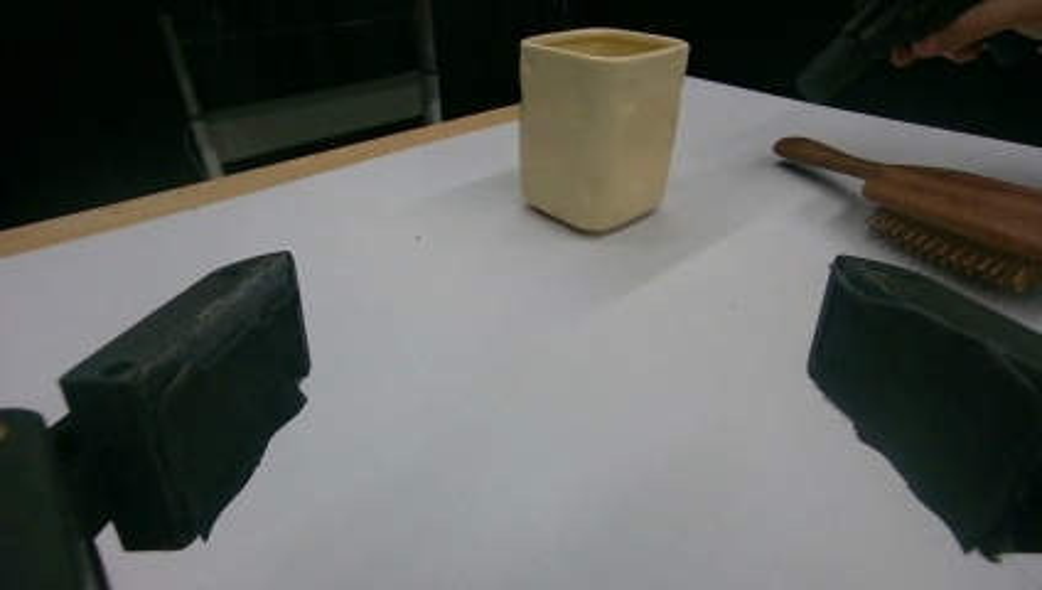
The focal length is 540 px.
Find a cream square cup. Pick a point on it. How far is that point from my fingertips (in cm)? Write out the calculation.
Where the fingertips would meet: at (568, 304), depth ≈ 11.2 cm
Cream square cup: at (600, 121), depth ≈ 30.0 cm
Forward = object depth - fingertip depth = 30.0 - 11.2 = 18.8 cm
Right of the fingertips ≈ 3.5 cm
Down from the fingertips ≈ -10.0 cm
Total distance = sqrt(forward^2 + right^2 + down^2) = sqrt(18.8^2 + 3.5^2 + (-10.0)^2) = 21.6 cm
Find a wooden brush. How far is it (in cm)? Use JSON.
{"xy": [944, 205], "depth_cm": 31.2}
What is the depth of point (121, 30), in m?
1.267
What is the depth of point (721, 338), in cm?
26.8
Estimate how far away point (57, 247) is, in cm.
33.8
